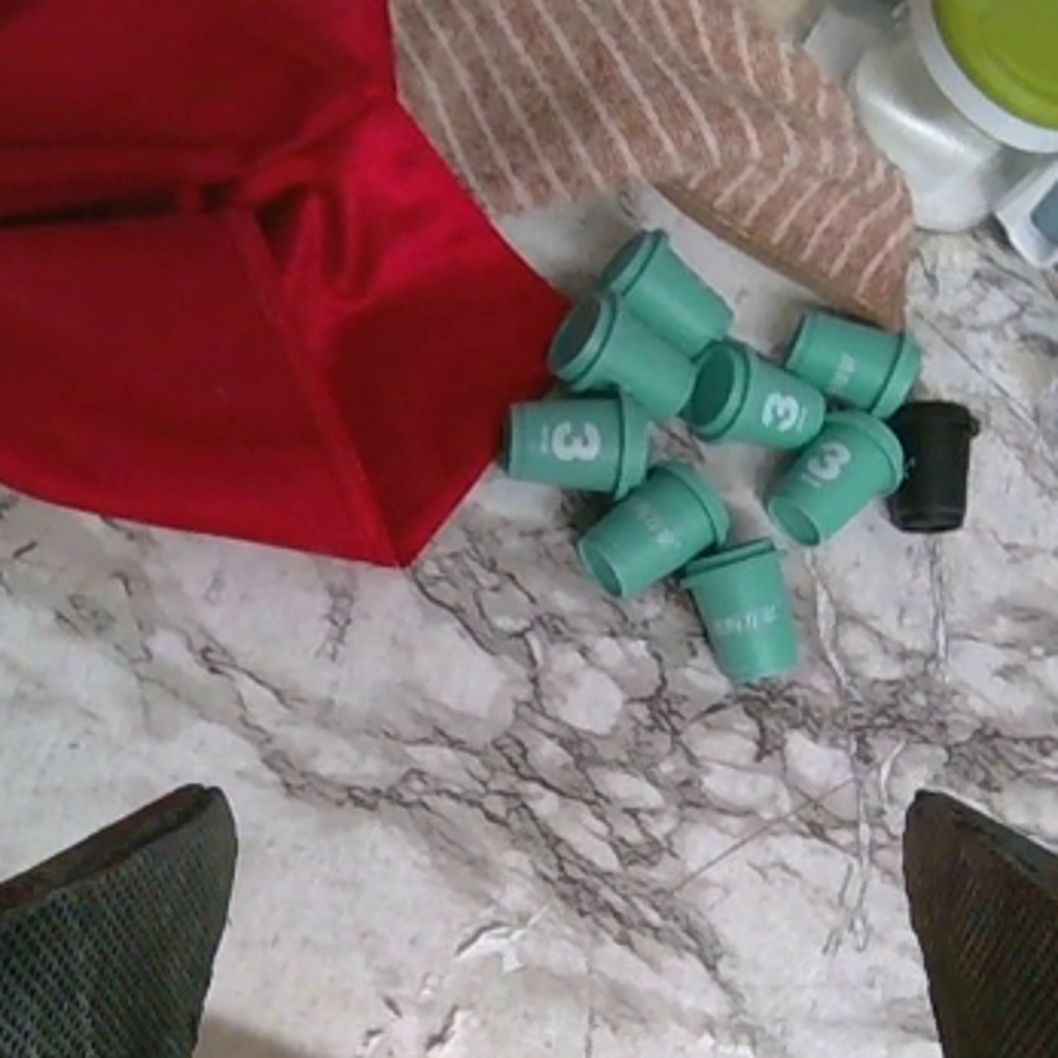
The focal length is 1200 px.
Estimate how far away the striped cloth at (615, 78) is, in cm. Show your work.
Actual span ≈ 17.7 cm
Edge pixels: (391, 13), (879, 156)
Apparent span = √((879 − 391)² + (156 − 13)²) = 509 px
Distance from the camera = focal length × actual span ÷ apparent span = 1200 × 17.7 ÷ 509 = 41.7 cm
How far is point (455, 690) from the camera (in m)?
0.37
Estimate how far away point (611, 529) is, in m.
0.38
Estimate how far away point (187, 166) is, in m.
0.36
